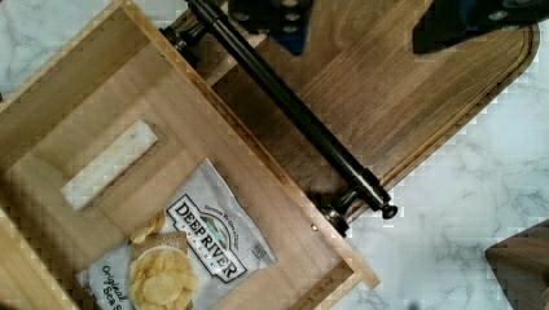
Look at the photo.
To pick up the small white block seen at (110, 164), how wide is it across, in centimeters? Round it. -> 3 cm
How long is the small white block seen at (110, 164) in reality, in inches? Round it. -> 4 in
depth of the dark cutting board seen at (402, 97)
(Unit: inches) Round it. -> 17 in
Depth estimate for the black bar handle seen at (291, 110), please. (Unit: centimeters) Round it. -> 38 cm
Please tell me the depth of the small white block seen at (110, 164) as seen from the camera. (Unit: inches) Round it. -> 16 in
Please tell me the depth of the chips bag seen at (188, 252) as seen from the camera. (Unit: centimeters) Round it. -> 40 cm
